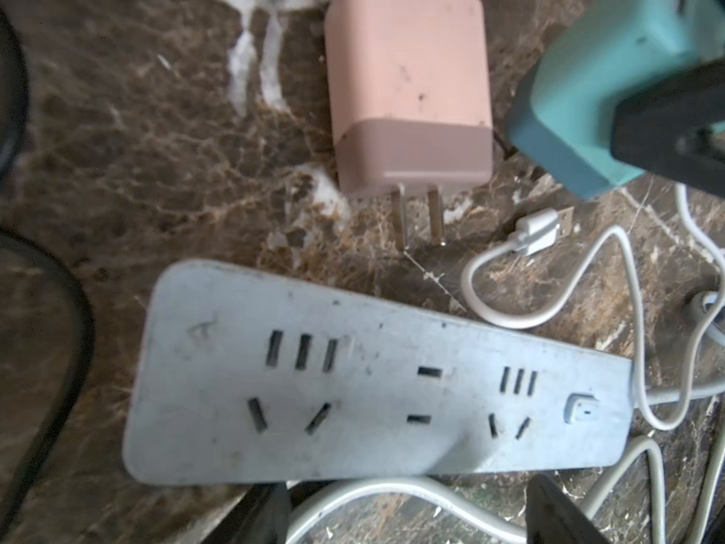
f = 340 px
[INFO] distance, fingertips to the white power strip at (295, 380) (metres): 0.05
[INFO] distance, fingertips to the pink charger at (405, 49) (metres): 0.11
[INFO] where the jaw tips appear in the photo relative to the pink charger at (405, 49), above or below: below
